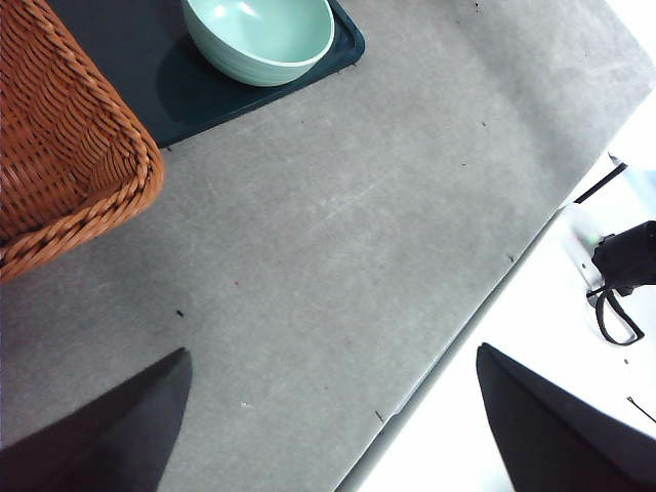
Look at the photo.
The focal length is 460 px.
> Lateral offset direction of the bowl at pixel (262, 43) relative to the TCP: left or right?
left
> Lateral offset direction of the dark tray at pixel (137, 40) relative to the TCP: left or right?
left
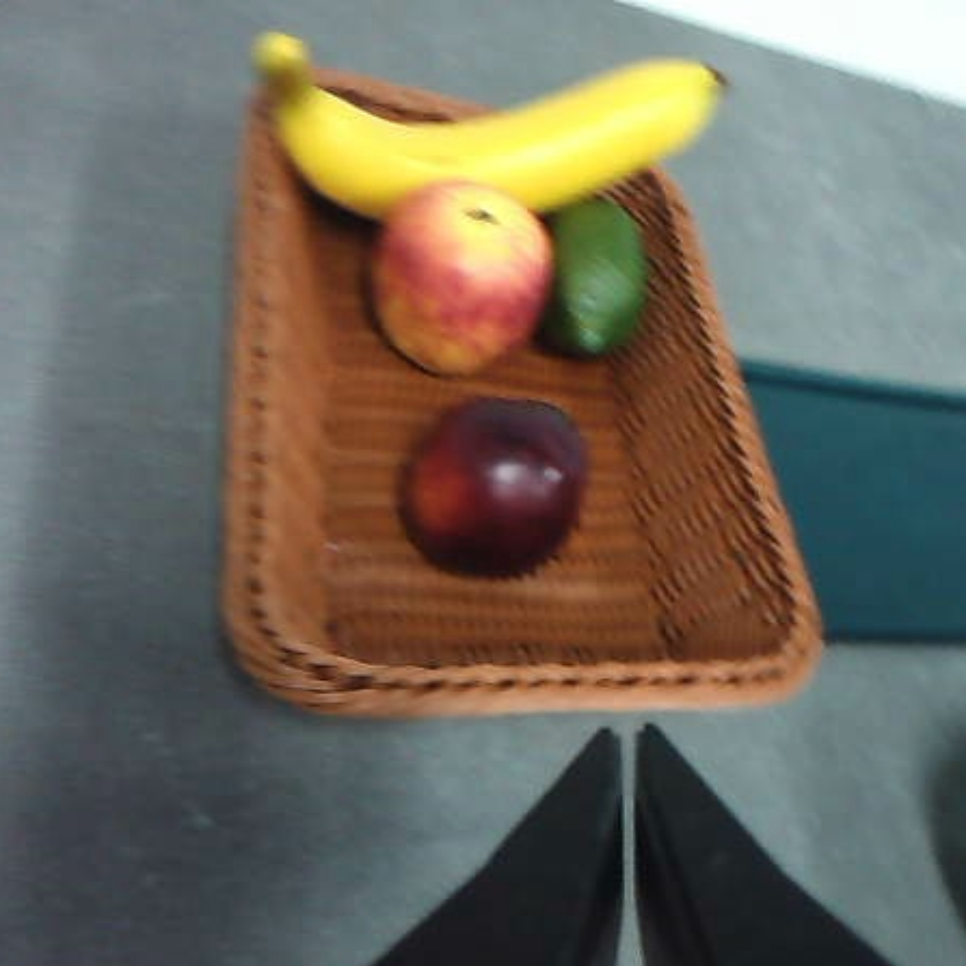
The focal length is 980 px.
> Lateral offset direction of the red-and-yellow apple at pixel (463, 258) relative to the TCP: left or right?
left
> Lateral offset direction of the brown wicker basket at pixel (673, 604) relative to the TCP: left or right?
right
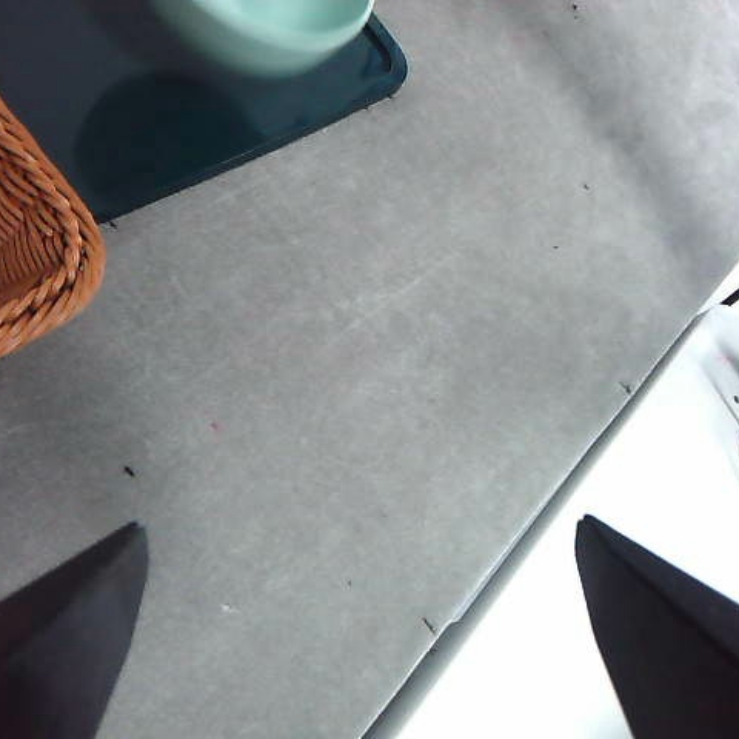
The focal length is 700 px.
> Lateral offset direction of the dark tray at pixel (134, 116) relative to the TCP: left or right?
left
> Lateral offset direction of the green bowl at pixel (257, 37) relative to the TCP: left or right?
left
